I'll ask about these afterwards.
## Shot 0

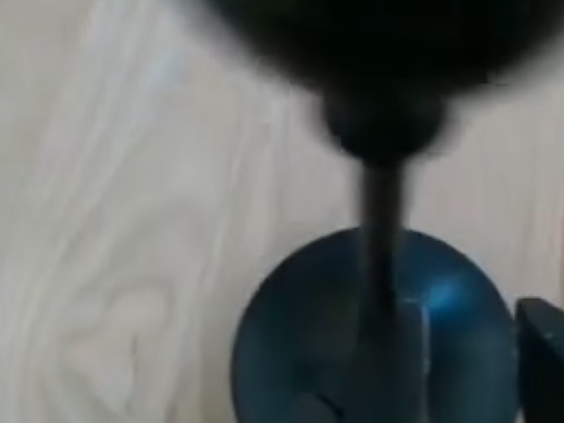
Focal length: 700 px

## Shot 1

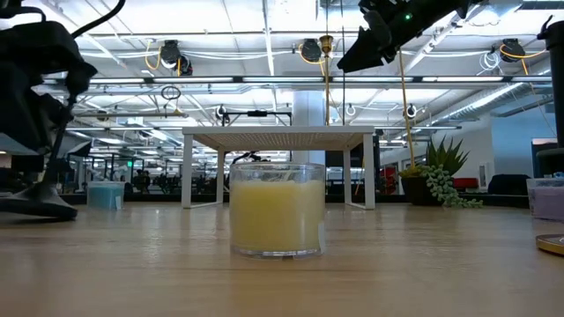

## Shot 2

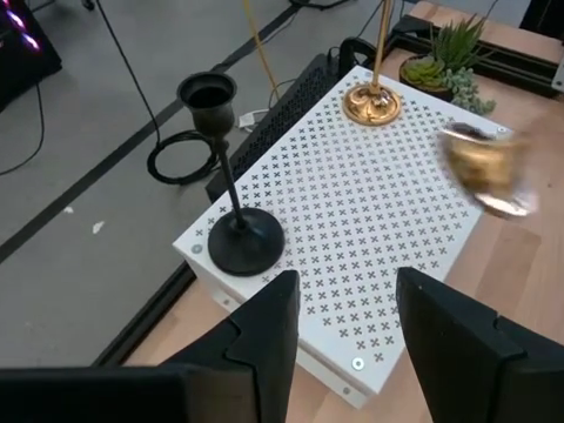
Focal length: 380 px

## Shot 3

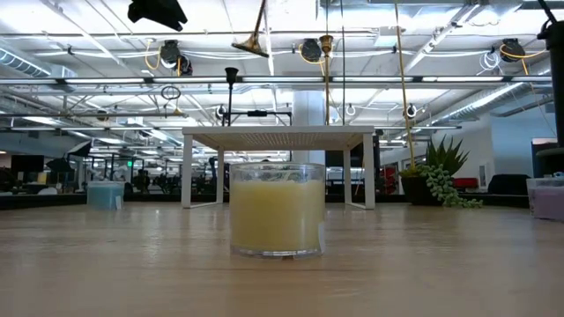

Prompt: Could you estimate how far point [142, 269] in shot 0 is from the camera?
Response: 18.1 cm

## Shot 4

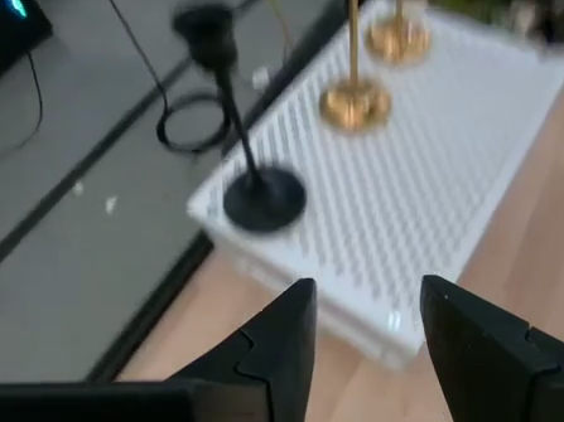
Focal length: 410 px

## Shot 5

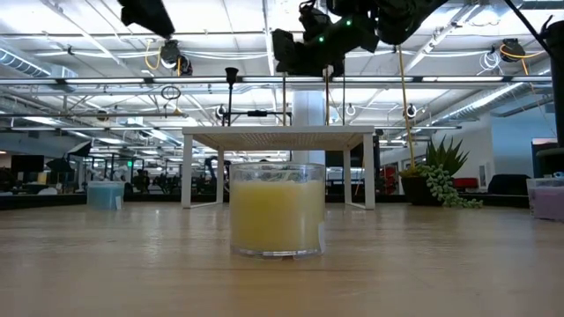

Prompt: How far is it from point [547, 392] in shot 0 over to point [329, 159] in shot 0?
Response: 11.7 cm

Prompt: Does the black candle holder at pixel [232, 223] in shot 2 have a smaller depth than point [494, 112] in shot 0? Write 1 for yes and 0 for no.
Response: 0

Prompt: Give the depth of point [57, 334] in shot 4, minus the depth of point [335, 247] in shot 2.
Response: 104.2 cm

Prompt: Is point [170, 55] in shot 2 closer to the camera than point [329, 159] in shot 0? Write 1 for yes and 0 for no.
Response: 0

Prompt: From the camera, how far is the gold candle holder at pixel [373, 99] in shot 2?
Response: 42.3 cm

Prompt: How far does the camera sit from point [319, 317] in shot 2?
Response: 30.6 cm

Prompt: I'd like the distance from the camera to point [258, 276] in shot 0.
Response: 18.2 cm

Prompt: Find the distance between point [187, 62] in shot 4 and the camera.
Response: 190.9 cm

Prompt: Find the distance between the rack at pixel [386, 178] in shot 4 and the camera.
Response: 33.7 cm

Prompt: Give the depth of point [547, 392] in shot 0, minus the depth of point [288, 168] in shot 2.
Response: -31.3 cm

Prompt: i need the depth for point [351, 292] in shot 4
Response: 29.4 cm

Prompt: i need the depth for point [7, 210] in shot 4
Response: 166.8 cm

